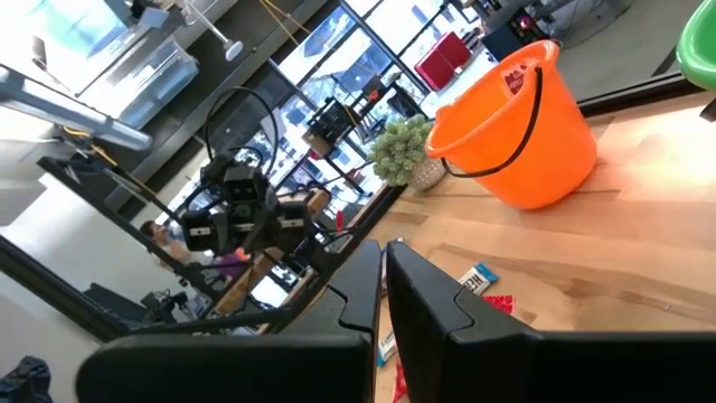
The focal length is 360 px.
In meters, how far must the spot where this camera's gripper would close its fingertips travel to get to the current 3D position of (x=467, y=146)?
0.274

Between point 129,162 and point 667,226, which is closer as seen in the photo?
point 667,226

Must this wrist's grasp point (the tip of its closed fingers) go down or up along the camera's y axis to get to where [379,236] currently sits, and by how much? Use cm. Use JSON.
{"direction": "down", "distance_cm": 5.7}

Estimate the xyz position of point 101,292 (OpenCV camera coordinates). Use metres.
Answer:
(-2.404, 0.879, 3.399)

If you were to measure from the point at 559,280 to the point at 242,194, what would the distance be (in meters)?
0.424

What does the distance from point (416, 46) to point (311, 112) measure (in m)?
1.637

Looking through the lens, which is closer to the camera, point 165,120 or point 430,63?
point 165,120

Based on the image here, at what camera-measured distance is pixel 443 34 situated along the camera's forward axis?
4.802 m

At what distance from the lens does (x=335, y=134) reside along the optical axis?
4336 millimetres

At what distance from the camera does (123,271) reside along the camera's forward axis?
3.673 m

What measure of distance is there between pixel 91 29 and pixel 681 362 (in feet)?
12.225

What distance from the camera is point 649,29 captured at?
89.47 inches

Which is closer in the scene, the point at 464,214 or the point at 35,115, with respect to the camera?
the point at 464,214

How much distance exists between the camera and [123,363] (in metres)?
0.033

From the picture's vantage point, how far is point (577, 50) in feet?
9.433

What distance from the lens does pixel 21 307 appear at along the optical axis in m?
3.289

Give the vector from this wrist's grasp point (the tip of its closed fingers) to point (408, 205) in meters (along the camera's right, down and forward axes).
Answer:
(0.096, -0.006, 0.633)

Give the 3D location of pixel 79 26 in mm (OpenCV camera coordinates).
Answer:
(-2091, -1309, 2727)

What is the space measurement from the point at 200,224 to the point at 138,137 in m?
3.984

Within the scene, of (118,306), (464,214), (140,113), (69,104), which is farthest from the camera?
(140,113)

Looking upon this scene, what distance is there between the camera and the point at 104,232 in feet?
12.071

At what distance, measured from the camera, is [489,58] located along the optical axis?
443.3cm

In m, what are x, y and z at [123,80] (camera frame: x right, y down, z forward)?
(-2.155, -1.104, 3.340)

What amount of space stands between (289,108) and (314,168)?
848 mm

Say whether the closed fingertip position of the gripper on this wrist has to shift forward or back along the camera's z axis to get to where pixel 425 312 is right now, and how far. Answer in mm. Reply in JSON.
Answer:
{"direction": "back", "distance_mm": 38}

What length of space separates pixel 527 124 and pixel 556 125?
3.4cm

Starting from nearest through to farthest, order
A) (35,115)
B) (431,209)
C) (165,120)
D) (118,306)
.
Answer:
(431,209) → (35,115) → (118,306) → (165,120)
